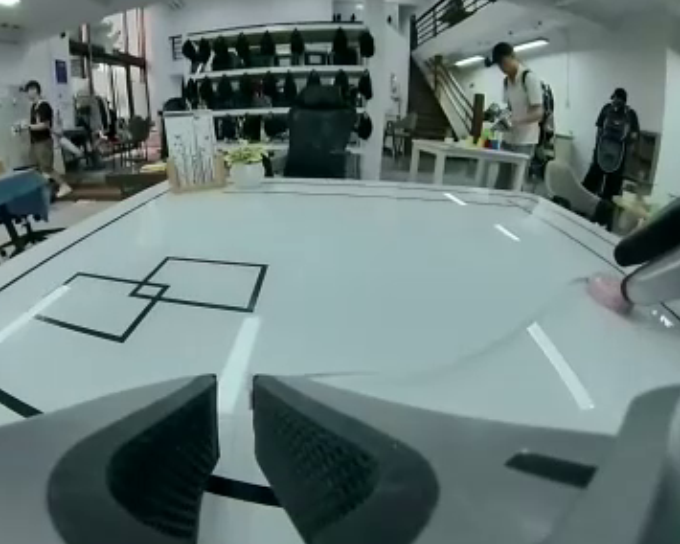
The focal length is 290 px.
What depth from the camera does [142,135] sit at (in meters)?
3.467

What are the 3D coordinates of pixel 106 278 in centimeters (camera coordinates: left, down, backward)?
(18.7, 1.1, -18.5)

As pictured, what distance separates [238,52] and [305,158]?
1.644 meters

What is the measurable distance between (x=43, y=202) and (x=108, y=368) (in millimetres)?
1885

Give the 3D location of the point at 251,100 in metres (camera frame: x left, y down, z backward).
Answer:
(0.845, -1.839, -2.666)

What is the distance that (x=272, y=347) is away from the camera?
16.2 cm

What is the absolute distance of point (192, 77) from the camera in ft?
7.820

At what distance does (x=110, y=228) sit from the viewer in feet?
0.884

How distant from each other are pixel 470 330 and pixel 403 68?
19.424 feet

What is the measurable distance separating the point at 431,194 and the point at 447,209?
9.2cm

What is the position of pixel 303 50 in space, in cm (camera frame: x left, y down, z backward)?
(22.6, -222.5, -246.1)

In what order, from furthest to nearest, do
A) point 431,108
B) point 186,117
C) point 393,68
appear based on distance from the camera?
1. point 431,108
2. point 393,68
3. point 186,117

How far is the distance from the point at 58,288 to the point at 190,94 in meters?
3.299

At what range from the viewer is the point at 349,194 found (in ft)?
1.544

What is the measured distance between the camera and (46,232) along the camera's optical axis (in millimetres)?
1601

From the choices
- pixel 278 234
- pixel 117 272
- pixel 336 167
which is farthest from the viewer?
pixel 336 167

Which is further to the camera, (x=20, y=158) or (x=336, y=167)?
(x=20, y=158)

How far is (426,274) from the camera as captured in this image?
259 millimetres

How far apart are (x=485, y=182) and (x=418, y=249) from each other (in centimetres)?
318.1

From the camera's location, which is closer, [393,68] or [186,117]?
[186,117]

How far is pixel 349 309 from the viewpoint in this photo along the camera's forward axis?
0.204m

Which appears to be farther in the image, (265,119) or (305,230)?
(265,119)

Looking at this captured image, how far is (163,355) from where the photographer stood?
5.46 inches
